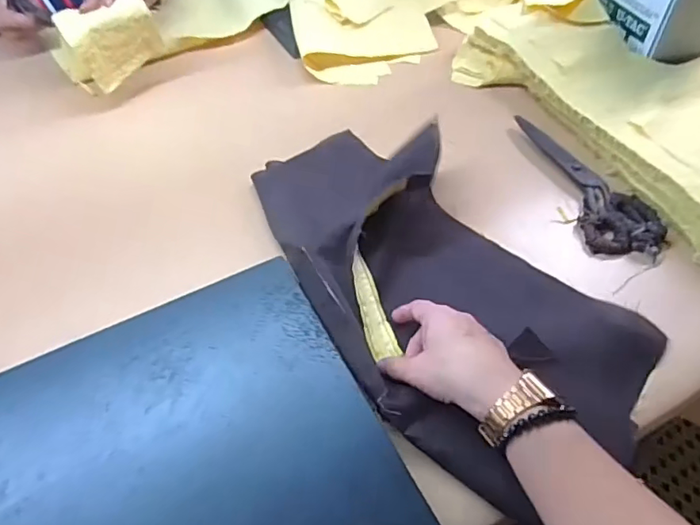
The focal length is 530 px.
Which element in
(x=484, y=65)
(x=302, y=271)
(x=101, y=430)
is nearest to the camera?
(x=101, y=430)

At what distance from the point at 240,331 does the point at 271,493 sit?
14.2 cm

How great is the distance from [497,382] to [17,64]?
0.777 metres

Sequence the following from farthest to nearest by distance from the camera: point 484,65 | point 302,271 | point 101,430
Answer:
point 484,65
point 302,271
point 101,430

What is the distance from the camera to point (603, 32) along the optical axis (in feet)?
2.283

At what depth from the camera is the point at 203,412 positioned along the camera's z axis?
43.1cm

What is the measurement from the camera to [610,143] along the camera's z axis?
61.1 cm

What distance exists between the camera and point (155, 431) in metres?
0.420

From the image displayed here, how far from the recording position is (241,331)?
1.582ft

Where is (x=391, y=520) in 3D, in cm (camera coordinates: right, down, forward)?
(3.0, 18.8, 39.0)

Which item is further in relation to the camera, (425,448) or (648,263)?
(648,263)

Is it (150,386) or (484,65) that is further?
(484,65)

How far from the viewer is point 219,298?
51.3 centimetres

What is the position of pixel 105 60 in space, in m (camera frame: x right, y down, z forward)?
(-0.302, -0.250, 0.657)

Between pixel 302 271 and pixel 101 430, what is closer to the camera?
pixel 101 430

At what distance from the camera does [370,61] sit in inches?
29.80

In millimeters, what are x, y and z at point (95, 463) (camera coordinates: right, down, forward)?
(-192, 152, 405)

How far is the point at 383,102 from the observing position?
0.721m

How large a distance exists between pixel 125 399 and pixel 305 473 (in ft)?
0.517

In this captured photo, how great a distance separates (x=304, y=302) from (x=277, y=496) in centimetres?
17.2

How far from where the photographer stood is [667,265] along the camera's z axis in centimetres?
54.6

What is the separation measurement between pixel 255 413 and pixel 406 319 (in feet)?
0.516

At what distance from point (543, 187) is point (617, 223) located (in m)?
0.089
